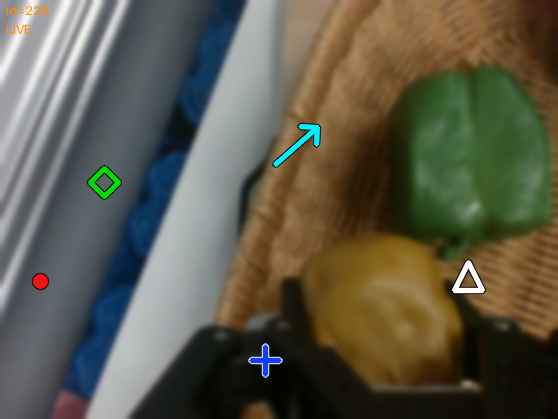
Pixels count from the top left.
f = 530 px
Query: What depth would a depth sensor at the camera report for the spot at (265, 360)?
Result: 13.0 centimeters
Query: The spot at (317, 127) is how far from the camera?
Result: 24.9 centimeters
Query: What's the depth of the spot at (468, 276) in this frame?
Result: 26.9 centimeters
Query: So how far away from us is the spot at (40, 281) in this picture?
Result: 51.7 centimeters
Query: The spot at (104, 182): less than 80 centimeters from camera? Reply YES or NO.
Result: YES
